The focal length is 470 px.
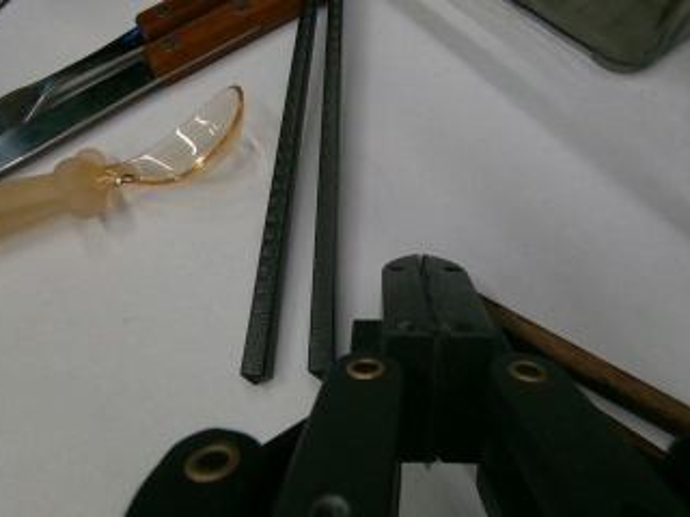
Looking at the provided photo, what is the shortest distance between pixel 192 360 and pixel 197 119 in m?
0.072

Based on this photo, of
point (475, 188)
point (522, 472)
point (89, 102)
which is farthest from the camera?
point (89, 102)

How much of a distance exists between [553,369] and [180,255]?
102 mm

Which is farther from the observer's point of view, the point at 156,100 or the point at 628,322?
the point at 156,100

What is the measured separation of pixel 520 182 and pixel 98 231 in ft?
0.401

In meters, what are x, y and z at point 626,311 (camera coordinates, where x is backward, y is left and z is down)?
(-0.104, -0.065, 0.012)

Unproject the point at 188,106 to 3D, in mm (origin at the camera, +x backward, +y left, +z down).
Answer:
(-160, 52, -51)

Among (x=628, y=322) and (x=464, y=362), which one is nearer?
(x=464, y=362)

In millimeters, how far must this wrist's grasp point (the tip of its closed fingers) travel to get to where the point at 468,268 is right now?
16

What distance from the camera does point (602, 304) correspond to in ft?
0.345

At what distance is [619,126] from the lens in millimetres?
127

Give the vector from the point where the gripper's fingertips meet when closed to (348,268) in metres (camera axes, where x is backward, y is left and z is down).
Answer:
(-0.010, 0.015, -0.004)

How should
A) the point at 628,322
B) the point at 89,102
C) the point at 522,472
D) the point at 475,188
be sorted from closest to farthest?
the point at 522,472, the point at 628,322, the point at 475,188, the point at 89,102

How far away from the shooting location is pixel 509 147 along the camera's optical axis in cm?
13.0

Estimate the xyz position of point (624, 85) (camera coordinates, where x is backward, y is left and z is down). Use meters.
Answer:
(-0.133, -0.082, -0.051)

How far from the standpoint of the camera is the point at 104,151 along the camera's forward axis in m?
0.156

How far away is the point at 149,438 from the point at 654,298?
0.121 m

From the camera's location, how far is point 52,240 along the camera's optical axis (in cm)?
14.4

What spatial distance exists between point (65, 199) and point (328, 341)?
0.087 m

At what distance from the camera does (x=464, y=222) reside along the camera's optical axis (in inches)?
4.78

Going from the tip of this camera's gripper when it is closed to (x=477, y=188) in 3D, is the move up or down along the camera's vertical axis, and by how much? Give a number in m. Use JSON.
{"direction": "up", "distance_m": 0.026}

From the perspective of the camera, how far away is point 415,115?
0.141m

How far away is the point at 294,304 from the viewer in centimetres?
12.0

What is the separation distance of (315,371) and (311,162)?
0.063 metres

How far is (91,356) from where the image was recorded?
123 mm

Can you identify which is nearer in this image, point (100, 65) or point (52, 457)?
point (52, 457)

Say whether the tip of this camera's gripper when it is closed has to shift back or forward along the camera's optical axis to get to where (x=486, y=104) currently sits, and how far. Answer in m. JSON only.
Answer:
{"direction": "forward", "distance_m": 0.027}
